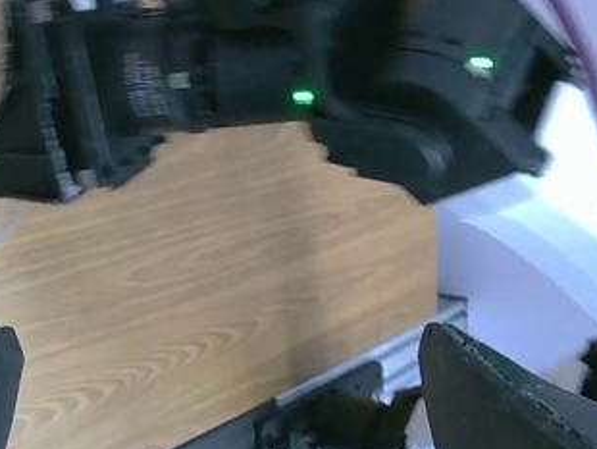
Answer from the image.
What's the distance to the spot at pixel <468, 405> from the camera position in inches? Round it. Answer: 5 inches
Is the spot at pixel <316, 340> in front of the spot at pixel <547, 106>, as seen from the camera? Answer: No
Along the viewing direction, how far away is the spot at pixel <257, 218> in inches? Round it. Answer: 26 inches
Checking: how far is the spot at pixel <316, 340> from the spot at pixel <245, 276> in inches? Round it. Answer: 5 inches
How far away from the viewer does the spot at pixel <245, 276> sit in inches? Round it. Answer: 26 inches
I'd like the distance from the camera to the spot at pixel <27, 322>. (in inches) Round it. Answer: 19 inches
Let me know the depth of the spot at pixel <226, 411>. (in inches) Round it. Answer: 25 inches
